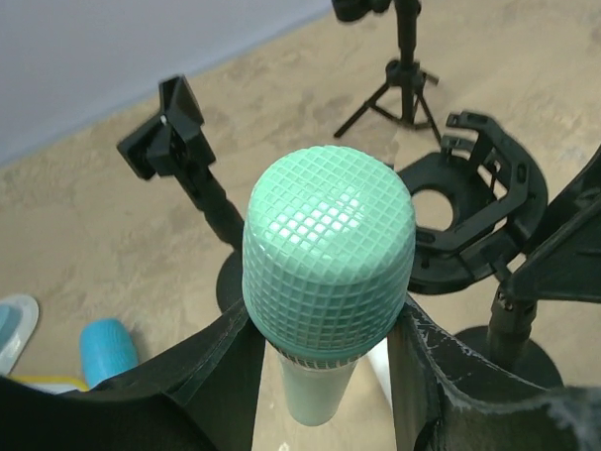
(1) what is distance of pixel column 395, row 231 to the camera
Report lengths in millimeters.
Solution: Pixel column 395, row 231 sits about 91 millimeters away.
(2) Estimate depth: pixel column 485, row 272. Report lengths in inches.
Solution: Pixel column 485, row 272 sits about 8.2 inches away.
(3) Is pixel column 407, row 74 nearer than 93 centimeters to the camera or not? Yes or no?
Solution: Yes.
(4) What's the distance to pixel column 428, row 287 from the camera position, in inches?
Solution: About 8.3 inches.
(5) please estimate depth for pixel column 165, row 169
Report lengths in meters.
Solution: Depth: 0.262 meters.
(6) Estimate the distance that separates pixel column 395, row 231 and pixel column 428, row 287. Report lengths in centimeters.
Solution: Close to 13.1 centimeters.
